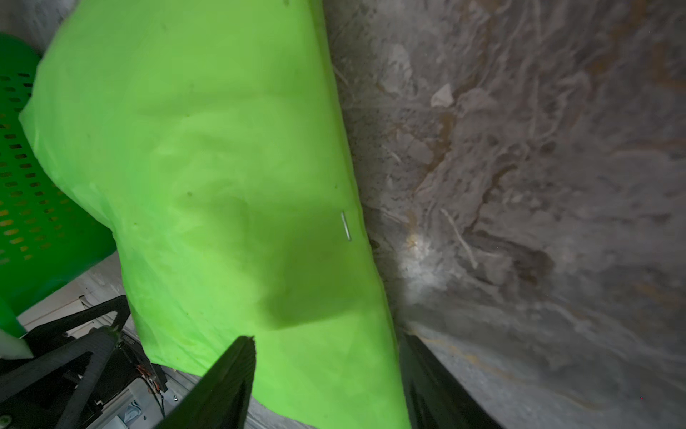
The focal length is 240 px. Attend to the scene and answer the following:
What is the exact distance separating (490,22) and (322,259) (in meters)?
0.09

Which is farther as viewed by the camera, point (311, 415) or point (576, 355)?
point (311, 415)

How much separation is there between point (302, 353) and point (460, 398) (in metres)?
0.08

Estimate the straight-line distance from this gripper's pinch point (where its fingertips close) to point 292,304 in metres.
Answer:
0.03

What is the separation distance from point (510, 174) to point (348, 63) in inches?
2.41

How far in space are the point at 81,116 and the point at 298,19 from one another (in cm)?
10.9

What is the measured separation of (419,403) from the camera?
0.265 ft

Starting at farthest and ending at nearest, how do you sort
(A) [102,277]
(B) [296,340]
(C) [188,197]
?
(A) [102,277] → (B) [296,340] → (C) [188,197]

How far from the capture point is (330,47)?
0.273 ft

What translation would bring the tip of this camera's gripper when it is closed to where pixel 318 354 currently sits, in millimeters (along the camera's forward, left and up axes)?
(20, 7, -13)

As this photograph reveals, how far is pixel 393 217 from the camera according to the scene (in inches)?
3.80

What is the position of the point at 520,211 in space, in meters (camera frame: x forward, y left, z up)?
(0.074, -0.058, 0.000)

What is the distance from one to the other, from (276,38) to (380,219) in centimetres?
6.8

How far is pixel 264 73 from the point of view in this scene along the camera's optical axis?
71 millimetres

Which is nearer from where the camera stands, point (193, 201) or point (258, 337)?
point (193, 201)

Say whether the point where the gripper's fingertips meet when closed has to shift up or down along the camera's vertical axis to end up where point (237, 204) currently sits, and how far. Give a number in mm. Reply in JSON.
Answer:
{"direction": "up", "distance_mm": 53}

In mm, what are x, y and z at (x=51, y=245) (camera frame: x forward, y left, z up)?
(216, 253, -28)

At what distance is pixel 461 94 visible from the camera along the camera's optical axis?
71 millimetres

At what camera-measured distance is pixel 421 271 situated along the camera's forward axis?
99 millimetres

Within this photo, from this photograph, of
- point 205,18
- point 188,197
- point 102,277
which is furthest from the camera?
point 102,277

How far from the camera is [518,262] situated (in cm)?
7.9

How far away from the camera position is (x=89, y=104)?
0.10 metres

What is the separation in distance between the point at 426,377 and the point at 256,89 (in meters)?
0.10

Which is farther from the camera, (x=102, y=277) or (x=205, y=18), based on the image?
(x=102, y=277)

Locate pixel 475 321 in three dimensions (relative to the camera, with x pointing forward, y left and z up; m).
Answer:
(0.094, -0.056, -0.040)

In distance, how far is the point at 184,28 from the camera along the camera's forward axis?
2.82 inches

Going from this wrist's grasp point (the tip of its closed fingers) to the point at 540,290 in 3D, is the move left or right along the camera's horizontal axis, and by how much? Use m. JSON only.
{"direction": "right", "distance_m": 0.068}
